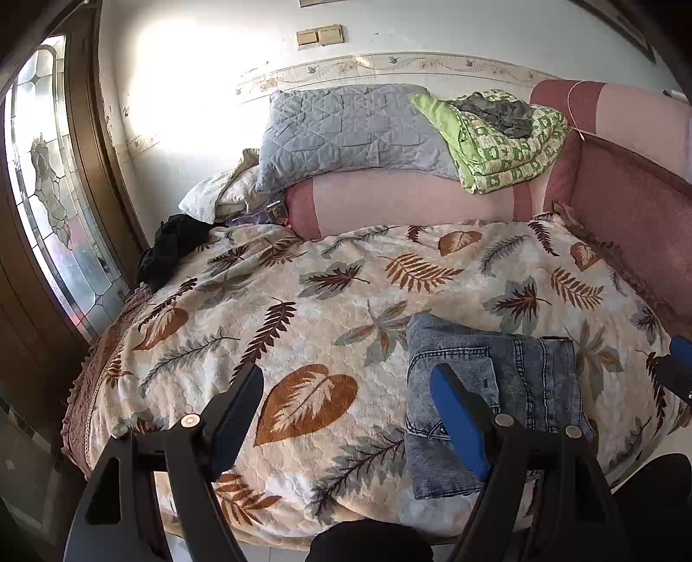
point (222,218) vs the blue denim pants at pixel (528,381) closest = blue denim pants at pixel (528,381)
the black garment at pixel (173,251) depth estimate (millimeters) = 701
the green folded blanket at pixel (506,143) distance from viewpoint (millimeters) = 515
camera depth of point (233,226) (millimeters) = 772
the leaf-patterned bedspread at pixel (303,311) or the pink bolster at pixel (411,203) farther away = pink bolster
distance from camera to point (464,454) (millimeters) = 71
